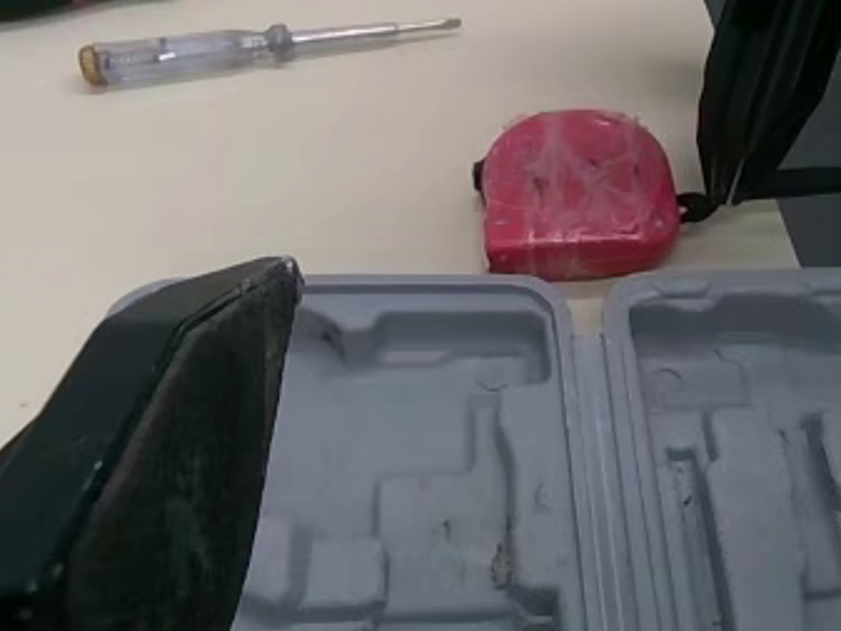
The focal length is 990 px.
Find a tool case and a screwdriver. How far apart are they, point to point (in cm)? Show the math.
Tool case: at (570, 559), depth ≈ 21.4 cm
Screwdriver: at (170, 56), depth ≈ 33.7 cm
Difference in the image plane ≈ 18.7 cm
Depth difference = 33.7 − 21.4 = 12.3 cm
Distance = √(difference in the image plane² + depth difference²) = √(18.7² + 12.3²) = 22.4 cm
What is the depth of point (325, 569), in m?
0.214
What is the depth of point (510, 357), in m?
0.263
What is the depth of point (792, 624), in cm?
20.9
